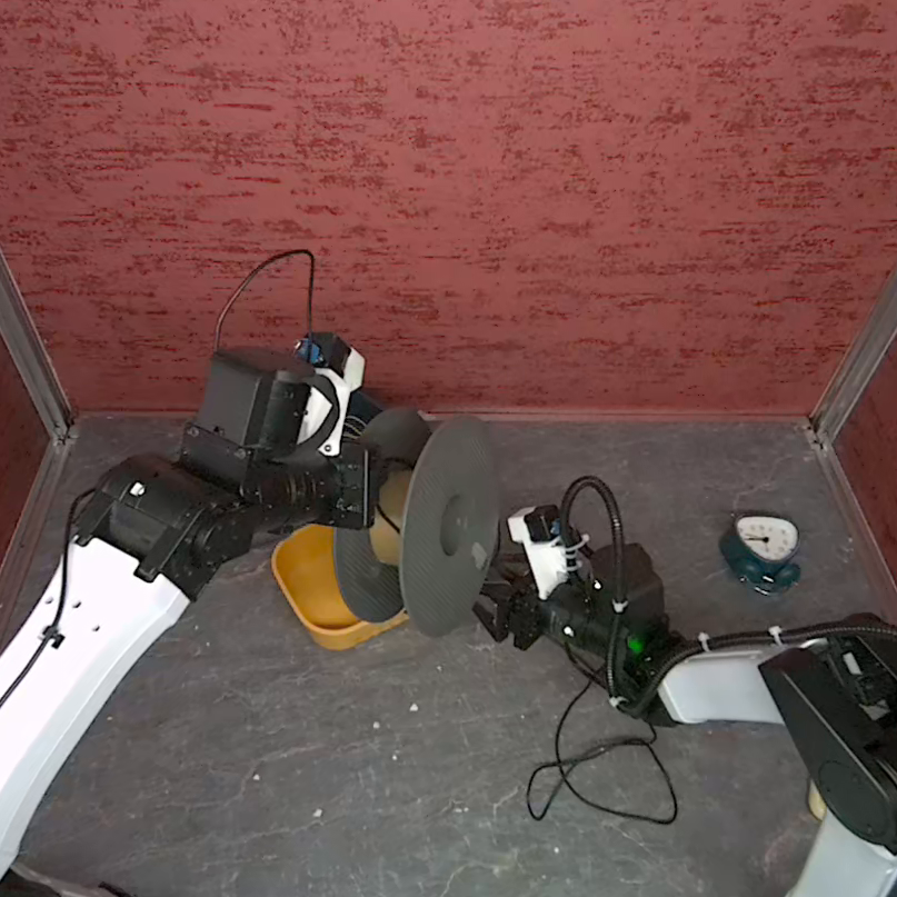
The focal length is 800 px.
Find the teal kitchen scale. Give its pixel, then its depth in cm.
(760, 548), 104.1 cm
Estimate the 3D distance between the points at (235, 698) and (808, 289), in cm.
91.8
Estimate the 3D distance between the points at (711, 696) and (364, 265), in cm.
68.6
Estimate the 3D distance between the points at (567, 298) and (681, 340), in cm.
19.1
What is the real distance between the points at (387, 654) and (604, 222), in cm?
60.1
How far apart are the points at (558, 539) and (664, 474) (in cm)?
44.7
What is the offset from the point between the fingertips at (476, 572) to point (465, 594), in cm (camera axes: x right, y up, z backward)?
-1.5, -2.1, 3.0
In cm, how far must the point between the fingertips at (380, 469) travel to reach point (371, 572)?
9.3
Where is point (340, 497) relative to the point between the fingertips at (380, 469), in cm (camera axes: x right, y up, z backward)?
-2.7, -2.4, 9.5
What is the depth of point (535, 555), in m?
0.829
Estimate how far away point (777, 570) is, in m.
1.021
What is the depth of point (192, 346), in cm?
117.5
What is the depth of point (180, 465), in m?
0.523
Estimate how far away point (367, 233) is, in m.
1.017
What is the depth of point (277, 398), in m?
0.512
